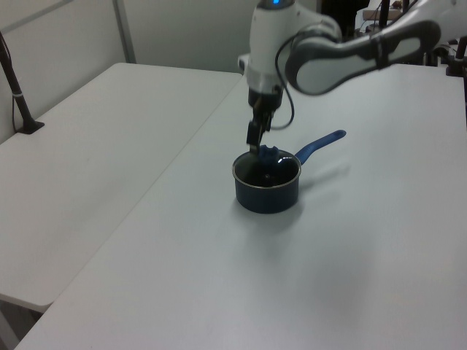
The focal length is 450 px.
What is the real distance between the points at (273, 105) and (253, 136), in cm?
7.9
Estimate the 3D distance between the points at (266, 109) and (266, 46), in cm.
15.1
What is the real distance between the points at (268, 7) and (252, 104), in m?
0.22
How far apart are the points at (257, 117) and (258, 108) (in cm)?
2.5
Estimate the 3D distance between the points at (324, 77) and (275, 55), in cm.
12.8
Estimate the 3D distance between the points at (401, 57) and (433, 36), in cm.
5.7
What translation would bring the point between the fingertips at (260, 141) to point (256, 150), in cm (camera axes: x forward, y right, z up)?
-4.5, -1.1, -2.5
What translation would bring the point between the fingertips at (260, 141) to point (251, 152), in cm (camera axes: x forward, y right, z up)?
-4.5, -2.3, -2.8
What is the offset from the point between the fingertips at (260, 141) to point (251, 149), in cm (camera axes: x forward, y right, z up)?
-5.0, -2.3, -2.4
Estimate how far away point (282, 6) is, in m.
0.79
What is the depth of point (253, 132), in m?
0.96
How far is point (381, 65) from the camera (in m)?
0.76
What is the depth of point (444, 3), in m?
0.72
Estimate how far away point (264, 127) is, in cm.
98.4
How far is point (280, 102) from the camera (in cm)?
95.9
